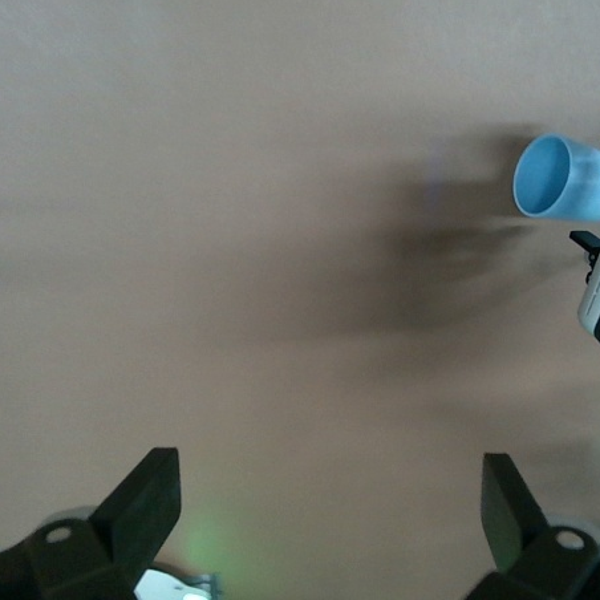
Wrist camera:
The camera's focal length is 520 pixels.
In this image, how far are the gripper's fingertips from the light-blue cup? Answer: 40.4 centimeters
